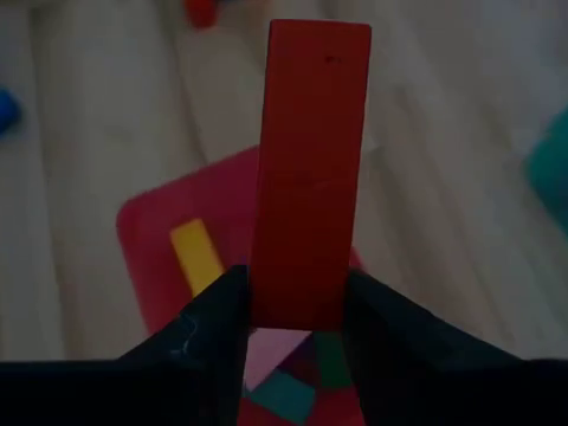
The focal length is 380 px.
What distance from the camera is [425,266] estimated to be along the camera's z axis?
0.280m

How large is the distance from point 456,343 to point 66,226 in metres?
0.311

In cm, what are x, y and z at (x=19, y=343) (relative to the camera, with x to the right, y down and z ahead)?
(-19.7, 9.8, 27.1)

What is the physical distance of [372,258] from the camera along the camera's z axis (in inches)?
11.16

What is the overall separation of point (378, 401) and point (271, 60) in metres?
0.079

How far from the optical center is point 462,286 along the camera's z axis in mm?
275

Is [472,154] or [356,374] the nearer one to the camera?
[356,374]

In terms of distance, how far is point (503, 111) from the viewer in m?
0.317

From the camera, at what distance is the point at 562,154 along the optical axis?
25.4cm

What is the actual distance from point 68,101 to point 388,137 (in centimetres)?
28.5

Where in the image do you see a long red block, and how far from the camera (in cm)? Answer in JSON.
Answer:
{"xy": [309, 166], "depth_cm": 9.4}

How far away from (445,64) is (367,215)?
0.153m

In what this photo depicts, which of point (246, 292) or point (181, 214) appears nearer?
point (246, 292)

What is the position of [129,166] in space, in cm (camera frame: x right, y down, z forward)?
(-13.0, -3.9, 31.4)

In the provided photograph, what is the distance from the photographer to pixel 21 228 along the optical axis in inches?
11.80

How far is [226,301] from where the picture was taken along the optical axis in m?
0.081

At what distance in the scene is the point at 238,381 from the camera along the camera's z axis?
0.087 metres

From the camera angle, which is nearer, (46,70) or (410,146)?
(410,146)
